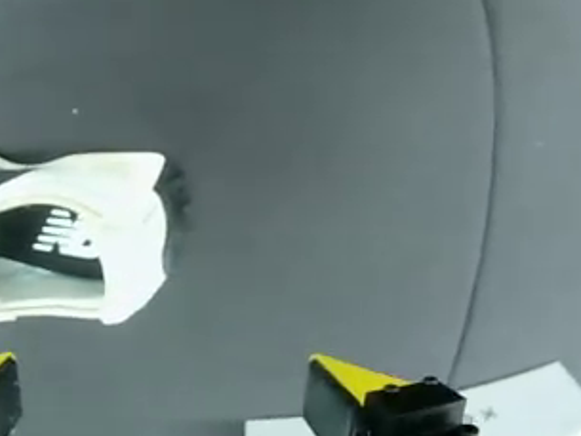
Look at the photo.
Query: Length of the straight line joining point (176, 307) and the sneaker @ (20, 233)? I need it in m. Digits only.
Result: 0.132
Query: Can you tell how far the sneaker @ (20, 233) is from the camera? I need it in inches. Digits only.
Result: 8.9
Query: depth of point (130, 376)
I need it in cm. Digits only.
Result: 31.6
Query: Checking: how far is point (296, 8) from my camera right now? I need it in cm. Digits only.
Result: 24.5
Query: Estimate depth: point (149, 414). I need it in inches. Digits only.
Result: 13.1
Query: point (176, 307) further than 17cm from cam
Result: Yes
